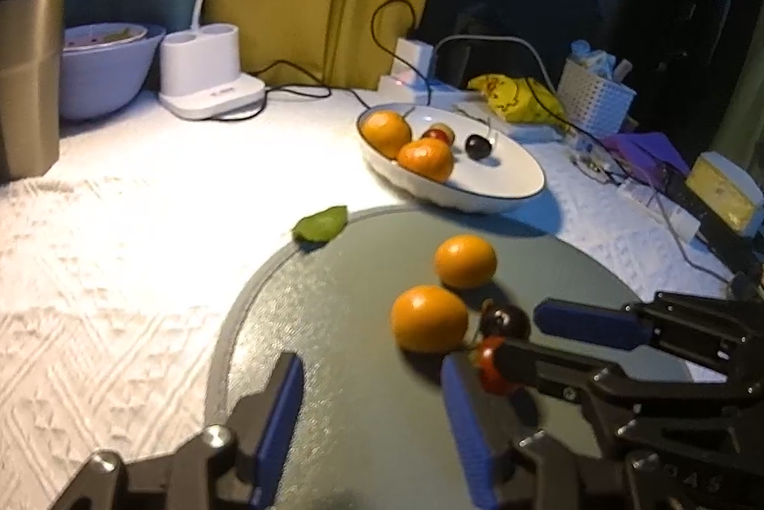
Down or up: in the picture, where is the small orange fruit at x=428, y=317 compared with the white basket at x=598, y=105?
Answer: Down
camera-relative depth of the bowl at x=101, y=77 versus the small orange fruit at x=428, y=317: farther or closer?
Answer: Farther
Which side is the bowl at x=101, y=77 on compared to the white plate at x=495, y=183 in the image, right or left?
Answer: Left
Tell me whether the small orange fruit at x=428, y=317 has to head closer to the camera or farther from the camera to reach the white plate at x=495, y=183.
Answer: Farther
